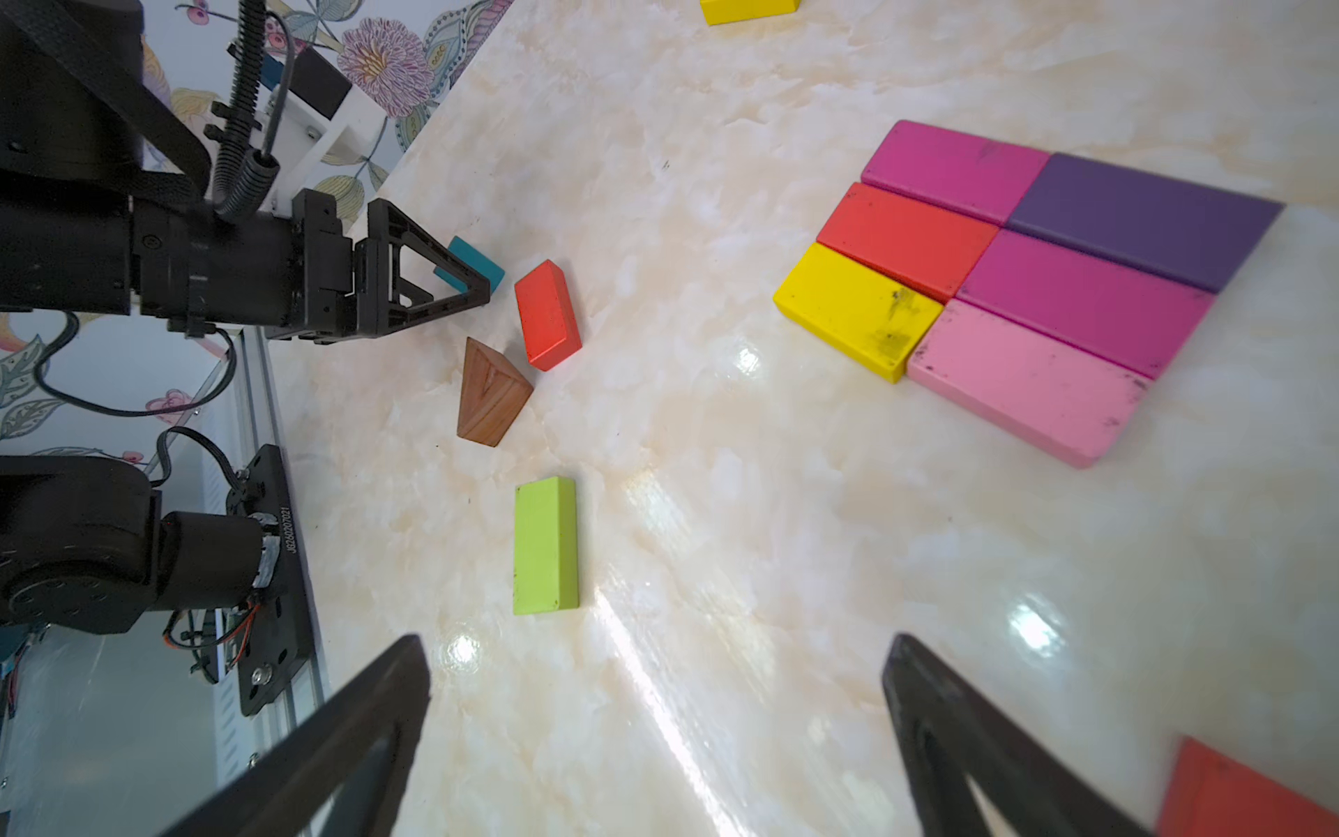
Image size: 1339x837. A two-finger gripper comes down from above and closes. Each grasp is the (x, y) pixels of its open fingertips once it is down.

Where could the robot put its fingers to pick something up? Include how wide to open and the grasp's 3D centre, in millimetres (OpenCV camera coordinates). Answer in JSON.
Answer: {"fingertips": [[552, 460], [552, 644]], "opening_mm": 86, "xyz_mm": [-53, 70, 243]}

